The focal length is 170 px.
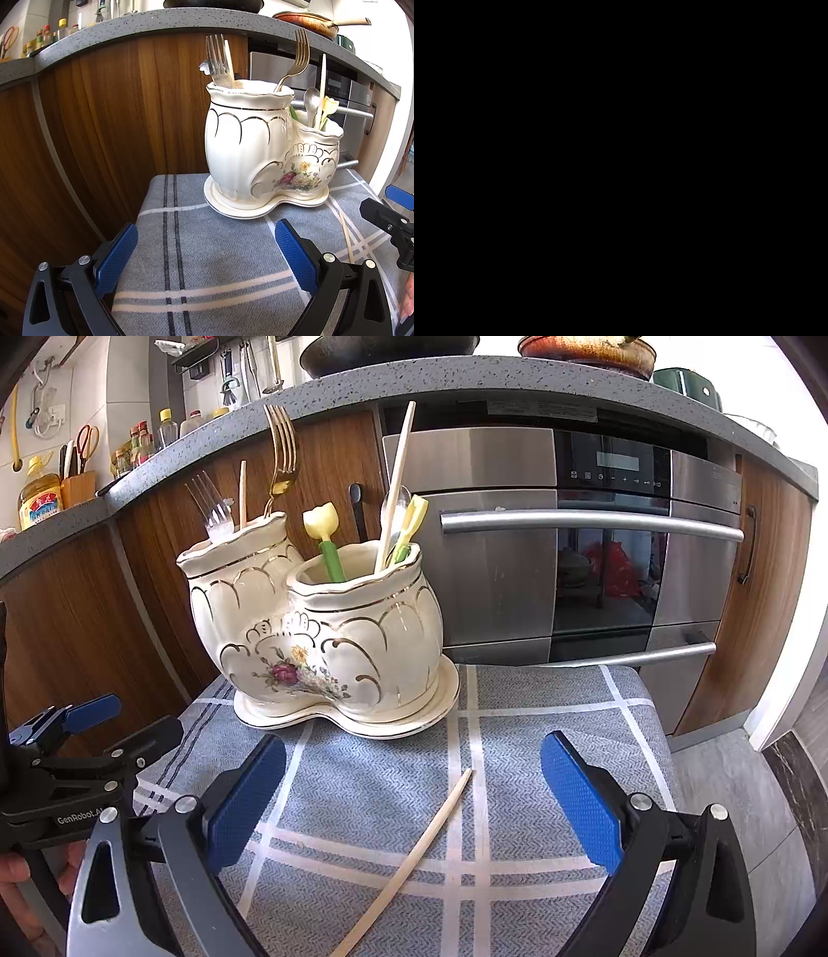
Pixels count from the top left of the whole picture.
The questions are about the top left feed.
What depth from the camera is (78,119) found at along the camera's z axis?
0.913 feet

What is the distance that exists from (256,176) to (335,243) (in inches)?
5.81

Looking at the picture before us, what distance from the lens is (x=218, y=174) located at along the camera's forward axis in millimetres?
175

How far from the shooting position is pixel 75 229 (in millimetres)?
338

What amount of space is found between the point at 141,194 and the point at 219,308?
358 millimetres

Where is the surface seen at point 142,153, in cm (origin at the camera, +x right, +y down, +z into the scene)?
(-14.3, -3.2, 36.3)

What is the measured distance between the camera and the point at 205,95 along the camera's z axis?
1.066 ft

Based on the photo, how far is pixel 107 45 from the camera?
217mm

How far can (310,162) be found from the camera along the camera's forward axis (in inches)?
6.30

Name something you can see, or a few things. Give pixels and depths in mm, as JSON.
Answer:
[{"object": "metal spoon", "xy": [311, 102], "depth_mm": 196}]

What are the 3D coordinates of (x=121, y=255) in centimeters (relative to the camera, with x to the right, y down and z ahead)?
(-4.8, 4.8, 7.9)

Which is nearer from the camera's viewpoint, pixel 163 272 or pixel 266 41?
pixel 163 272

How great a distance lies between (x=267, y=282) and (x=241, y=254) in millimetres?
44

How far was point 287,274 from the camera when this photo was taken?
0.139 metres

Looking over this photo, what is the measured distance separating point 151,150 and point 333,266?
0.369 meters

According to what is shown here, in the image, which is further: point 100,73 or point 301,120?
point 100,73

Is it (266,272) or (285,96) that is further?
(266,272)

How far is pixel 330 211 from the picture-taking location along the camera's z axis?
203 mm
